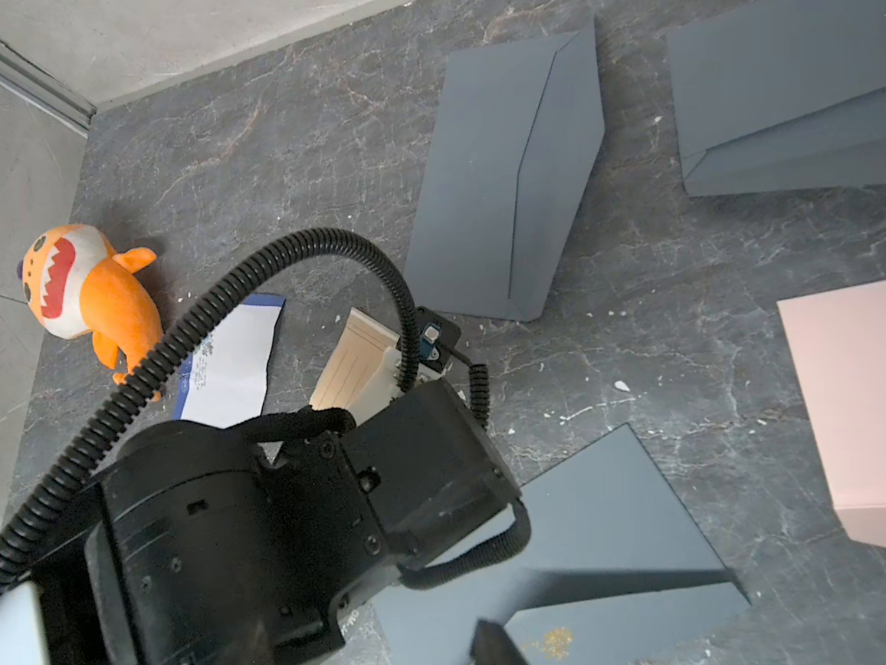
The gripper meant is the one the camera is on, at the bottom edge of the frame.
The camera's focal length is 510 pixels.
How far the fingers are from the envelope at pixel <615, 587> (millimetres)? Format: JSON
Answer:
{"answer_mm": 278}
